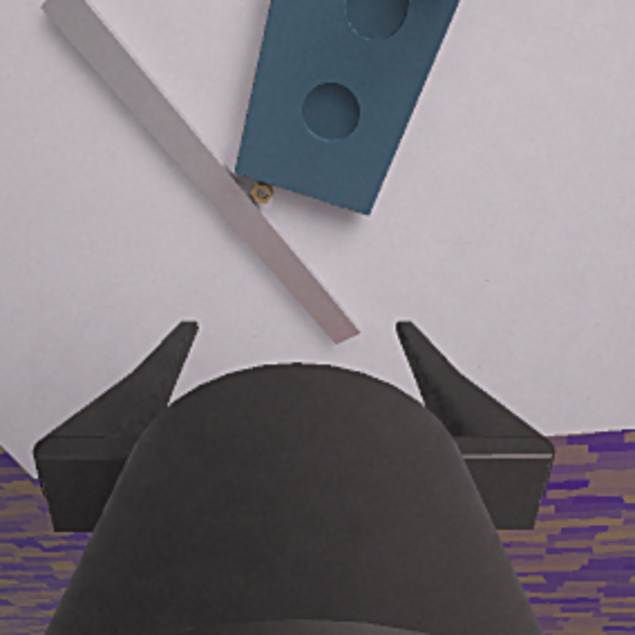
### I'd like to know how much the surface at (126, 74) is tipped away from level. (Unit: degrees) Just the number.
1

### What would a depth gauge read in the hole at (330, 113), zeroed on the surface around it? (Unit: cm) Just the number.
0.4

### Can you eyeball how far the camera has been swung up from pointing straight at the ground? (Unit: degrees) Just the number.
40

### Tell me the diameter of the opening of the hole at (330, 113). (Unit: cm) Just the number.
2.6

